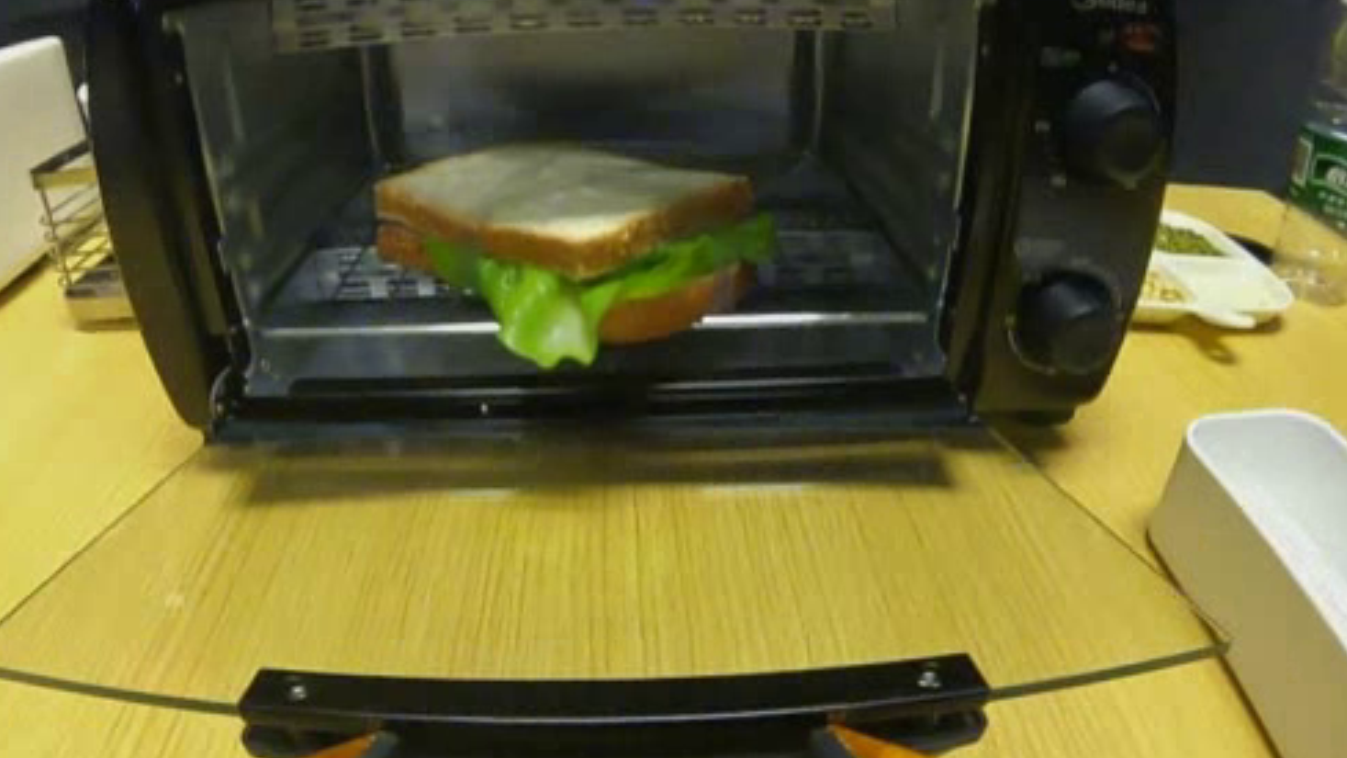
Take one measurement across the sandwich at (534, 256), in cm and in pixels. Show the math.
Real span ≈ 13.7 cm
Opposite edges: (381, 256), (769, 256)
Span in the image = 769 - 381 = 388 px
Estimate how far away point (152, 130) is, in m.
0.23
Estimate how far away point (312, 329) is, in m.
0.29
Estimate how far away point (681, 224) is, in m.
0.27
